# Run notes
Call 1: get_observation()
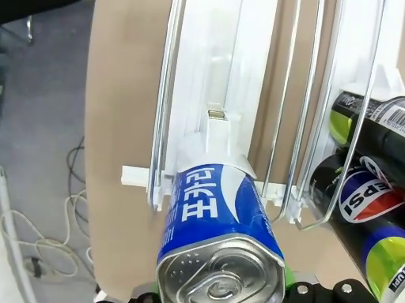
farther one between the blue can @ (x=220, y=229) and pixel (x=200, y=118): pixel (x=200, y=118)
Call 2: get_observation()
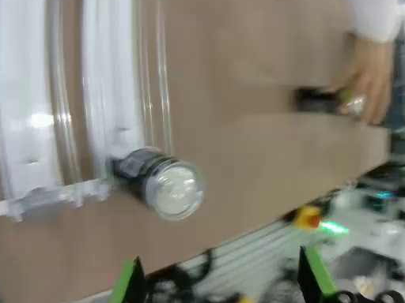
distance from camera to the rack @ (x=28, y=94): 29 centimetres
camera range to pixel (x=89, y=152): 34 centimetres
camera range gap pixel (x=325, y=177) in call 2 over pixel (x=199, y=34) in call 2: 26 centimetres
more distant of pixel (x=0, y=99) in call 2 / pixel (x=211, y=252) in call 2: pixel (x=211, y=252) in call 2
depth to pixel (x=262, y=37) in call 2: 50 centimetres
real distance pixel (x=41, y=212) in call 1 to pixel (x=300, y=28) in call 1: 146 centimetres
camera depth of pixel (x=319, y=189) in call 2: 67 centimetres
